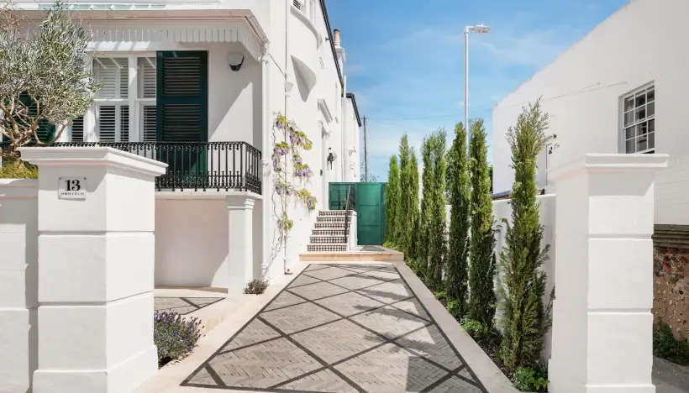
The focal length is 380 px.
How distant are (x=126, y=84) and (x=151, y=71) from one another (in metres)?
0.57

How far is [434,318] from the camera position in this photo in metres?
5.58

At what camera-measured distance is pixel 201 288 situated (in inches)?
303

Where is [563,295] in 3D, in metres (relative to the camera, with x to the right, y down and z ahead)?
(1.80, 0.81, 3.09)

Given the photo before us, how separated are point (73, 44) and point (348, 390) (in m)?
5.84

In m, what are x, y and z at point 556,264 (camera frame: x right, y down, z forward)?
(1.83, 0.59, 3.23)

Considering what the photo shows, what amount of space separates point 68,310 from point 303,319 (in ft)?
10.4

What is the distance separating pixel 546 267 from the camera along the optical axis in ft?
12.0

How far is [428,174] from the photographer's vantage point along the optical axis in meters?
9.40

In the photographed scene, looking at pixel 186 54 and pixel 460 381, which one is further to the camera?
pixel 186 54

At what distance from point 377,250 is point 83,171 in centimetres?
1044

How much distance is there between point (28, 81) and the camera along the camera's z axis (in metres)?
4.94

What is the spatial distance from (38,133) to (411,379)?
817cm

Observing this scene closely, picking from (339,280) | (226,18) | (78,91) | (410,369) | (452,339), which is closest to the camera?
(410,369)

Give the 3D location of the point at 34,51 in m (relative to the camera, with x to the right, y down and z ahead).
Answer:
(-4.12, -1.93, 4.98)

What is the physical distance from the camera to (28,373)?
3.19 metres

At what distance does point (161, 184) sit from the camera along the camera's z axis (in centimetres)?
723

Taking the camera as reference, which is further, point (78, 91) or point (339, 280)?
point (339, 280)

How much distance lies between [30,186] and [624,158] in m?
4.62

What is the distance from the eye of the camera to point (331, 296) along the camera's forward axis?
7.15 meters

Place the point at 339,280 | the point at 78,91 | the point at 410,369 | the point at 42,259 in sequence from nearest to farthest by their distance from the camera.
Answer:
the point at 42,259
the point at 410,369
the point at 78,91
the point at 339,280

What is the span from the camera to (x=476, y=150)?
5.37 meters

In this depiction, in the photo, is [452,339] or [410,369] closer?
[410,369]
